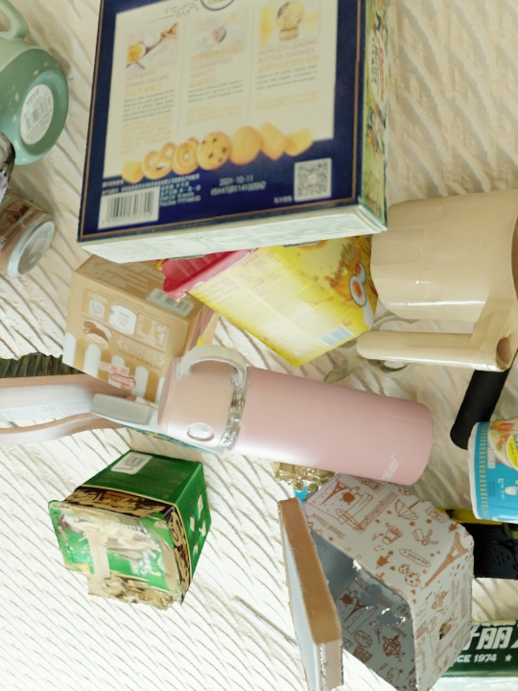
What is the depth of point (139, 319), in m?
0.64
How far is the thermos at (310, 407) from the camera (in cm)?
64.9
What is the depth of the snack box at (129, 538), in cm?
80.4
